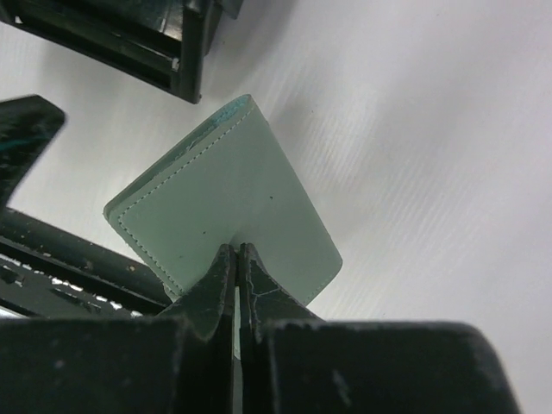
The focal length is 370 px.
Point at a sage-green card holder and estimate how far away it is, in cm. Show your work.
Pixel: (219, 194)
Edge pixels: (166, 286), (298, 178)
Size in the image = sqrt((298 - 166)^2 + (286 - 178)^2) = 171 px
Actual size ≈ 7.1 cm
Depth = focal length * actual size / size in the image = 370 * 7.1 / 171 = 15.4 cm
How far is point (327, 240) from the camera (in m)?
0.181
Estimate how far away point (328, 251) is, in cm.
18.2
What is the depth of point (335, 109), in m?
0.225
